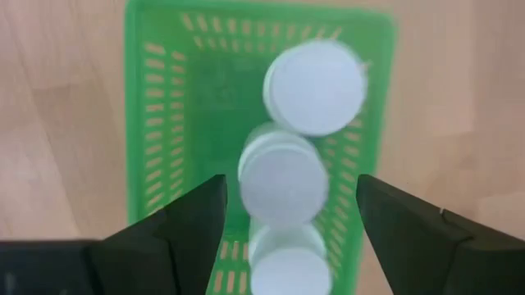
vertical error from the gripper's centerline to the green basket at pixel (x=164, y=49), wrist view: 5.5 centimetres up
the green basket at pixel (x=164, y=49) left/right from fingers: 6.7 centimetres to the left
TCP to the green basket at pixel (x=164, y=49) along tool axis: 6.7 centimetres
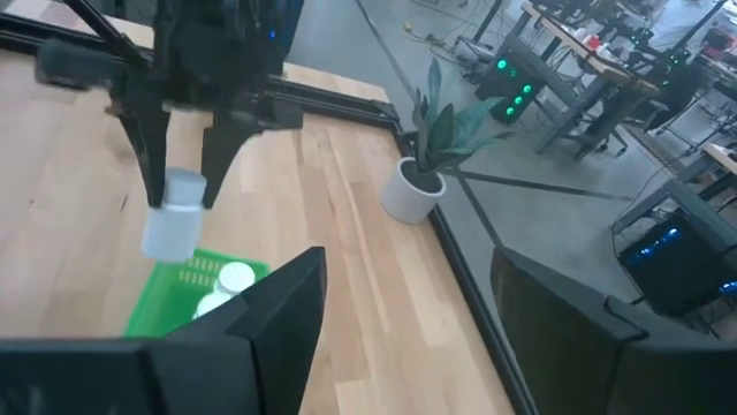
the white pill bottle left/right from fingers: 16.4 centimetres to the left
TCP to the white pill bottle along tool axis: 17.1 centimetres
